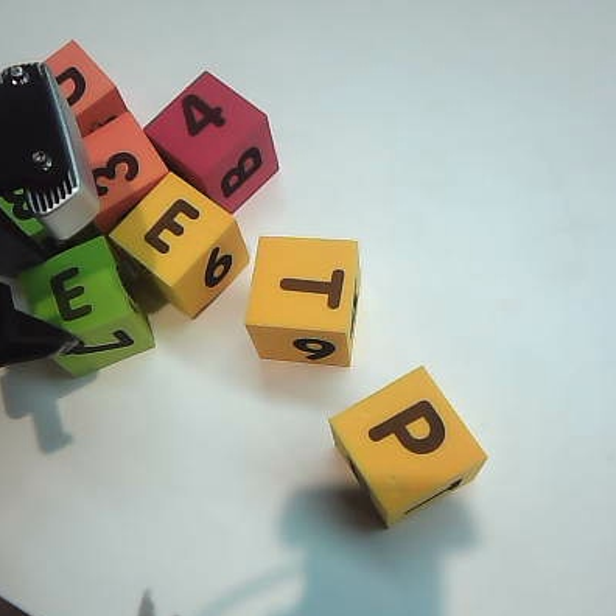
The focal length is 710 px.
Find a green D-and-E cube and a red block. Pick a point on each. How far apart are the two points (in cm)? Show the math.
Green D-and-E cube: at (73, 291), depth ≈ 37.5 cm
Red block: at (212, 136), depth ≈ 38.8 cm
Offset in the image plane ≈ 11.3 cm
Depth offset = 38.8 - 37.5 = 1.3 cm
Straight-line distance = √(offset in the image plane² + depth offset²) = √(11.3² + 1.3²) = 11.4 cm
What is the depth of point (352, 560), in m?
0.350
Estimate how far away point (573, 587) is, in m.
0.328
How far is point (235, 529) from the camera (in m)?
0.366
